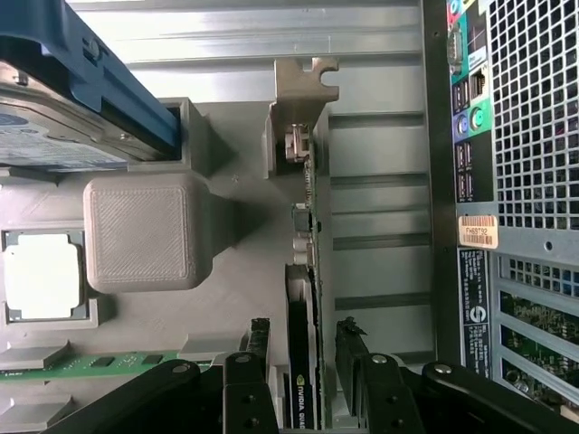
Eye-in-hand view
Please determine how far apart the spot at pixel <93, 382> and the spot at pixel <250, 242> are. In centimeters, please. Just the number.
13.3
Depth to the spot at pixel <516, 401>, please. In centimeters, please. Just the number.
8.3
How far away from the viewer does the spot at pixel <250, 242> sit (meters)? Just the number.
0.227
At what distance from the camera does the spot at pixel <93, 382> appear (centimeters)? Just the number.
22.3
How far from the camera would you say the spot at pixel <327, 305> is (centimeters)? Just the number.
23.1
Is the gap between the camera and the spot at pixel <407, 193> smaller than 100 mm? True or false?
false
